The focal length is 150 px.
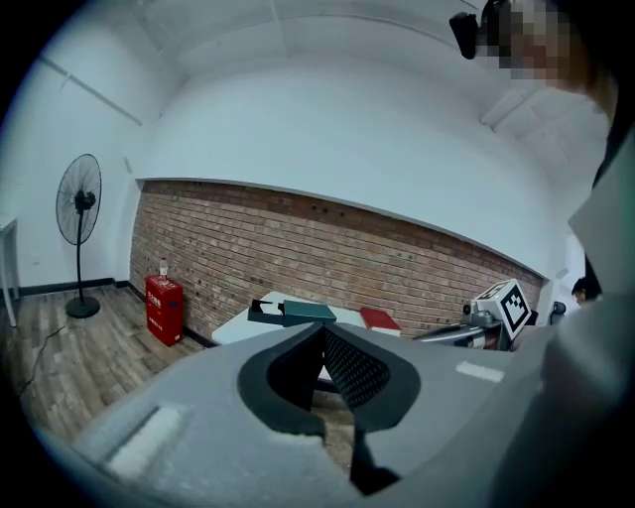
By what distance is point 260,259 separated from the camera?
40.30 inches

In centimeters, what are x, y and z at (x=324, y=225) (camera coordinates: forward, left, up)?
(100.2, -3.1, 17.4)

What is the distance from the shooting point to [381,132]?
0.839 m

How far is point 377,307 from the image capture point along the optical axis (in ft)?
3.185

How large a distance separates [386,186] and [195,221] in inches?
59.62

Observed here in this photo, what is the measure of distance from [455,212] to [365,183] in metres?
0.678

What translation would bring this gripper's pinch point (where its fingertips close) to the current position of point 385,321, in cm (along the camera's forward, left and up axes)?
(66.9, -36.8, -35.6)

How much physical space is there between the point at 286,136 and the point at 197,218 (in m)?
0.991

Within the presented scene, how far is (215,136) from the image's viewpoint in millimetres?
924

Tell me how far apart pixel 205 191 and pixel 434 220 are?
1.775 m

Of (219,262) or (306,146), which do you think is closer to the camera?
(306,146)

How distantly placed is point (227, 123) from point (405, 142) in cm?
142.3

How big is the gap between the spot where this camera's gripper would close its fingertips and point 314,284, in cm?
90.5

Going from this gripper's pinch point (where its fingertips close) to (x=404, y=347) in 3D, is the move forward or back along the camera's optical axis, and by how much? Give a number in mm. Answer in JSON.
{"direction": "back", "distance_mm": 54}

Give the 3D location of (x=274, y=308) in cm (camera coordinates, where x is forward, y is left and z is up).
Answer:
(67.4, 22.0, -27.2)

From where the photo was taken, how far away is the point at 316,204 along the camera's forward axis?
1007 millimetres

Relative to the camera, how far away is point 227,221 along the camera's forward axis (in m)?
1.048

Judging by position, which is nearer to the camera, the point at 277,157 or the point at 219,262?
the point at 277,157

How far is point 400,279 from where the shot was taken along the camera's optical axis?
0.965 m

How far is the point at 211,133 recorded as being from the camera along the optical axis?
36.54 inches

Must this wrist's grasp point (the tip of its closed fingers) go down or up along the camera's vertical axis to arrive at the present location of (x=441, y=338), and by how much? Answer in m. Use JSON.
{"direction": "down", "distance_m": 0.068}

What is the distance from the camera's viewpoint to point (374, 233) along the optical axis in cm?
98.1

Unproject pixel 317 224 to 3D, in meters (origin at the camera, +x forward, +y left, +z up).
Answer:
(1.005, 0.023, 0.181)

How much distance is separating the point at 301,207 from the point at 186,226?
42.77 inches

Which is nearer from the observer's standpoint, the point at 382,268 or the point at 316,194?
the point at 316,194
